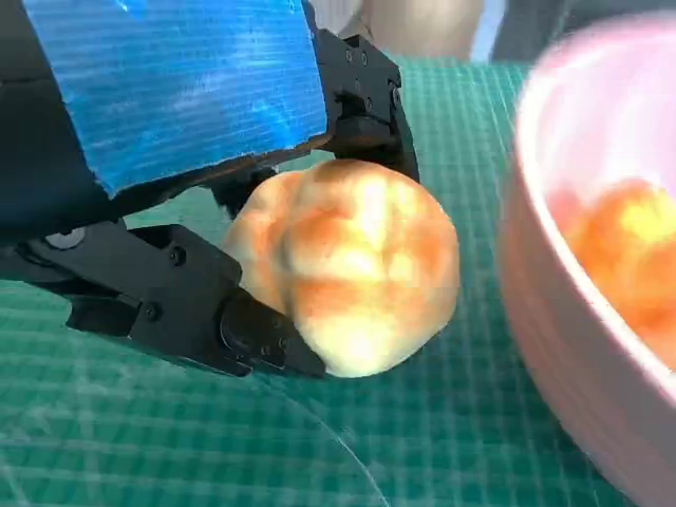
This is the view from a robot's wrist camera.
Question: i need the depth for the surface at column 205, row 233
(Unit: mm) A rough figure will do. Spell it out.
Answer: Two hundred nine millimetres.

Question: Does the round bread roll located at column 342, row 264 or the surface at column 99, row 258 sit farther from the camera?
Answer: The round bread roll located at column 342, row 264.

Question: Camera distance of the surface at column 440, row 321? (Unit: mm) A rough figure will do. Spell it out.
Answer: One hundred twenty-eight millimetres.

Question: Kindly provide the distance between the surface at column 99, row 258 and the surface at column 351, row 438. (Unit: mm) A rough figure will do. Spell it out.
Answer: One hundred fourteen millimetres.

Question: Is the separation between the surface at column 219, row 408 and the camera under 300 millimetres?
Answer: Yes.

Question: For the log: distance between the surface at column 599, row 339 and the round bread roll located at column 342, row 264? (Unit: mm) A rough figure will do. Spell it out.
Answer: Sixty-three millimetres.

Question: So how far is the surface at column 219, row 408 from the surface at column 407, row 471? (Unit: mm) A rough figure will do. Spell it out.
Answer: Seventy-three millimetres.

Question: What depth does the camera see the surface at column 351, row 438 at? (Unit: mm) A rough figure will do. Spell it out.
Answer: One hundred fifty-one millimetres.

